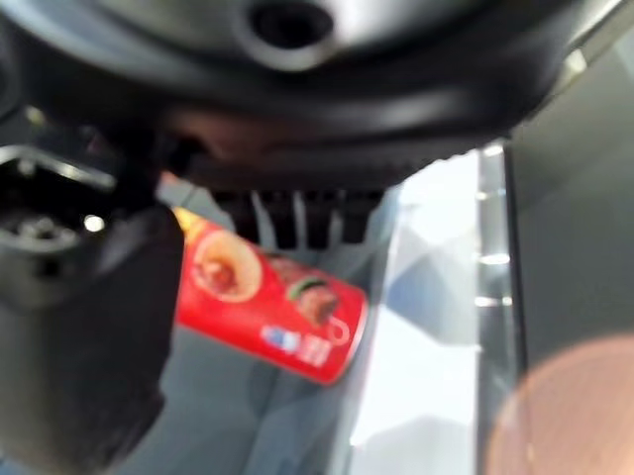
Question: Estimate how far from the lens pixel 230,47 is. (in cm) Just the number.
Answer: 4.2

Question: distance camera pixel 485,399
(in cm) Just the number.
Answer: 11.3

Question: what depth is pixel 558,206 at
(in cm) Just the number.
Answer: 16.1

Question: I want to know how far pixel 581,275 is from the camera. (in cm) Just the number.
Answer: 13.4

